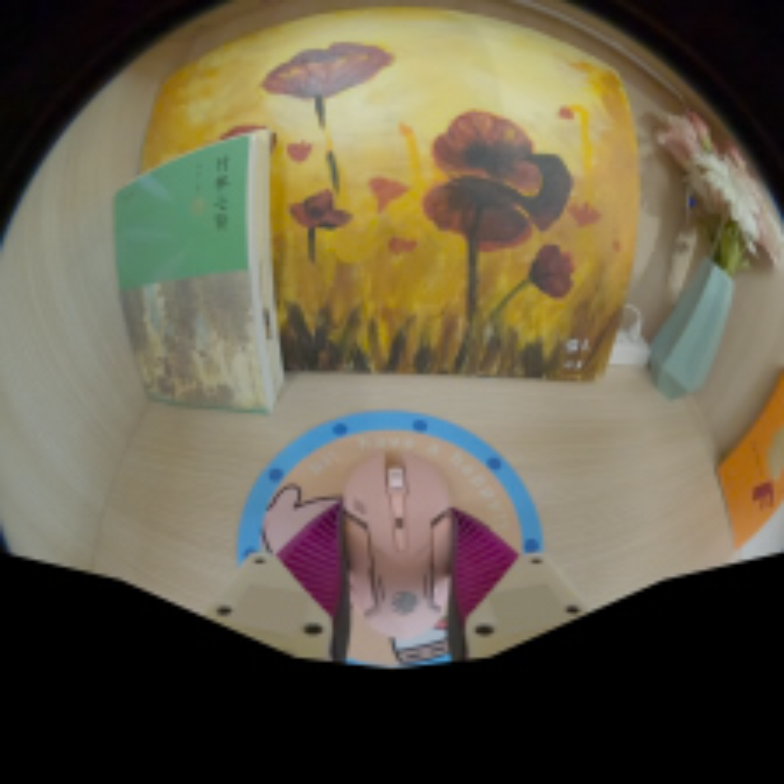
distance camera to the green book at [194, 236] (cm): 17.5
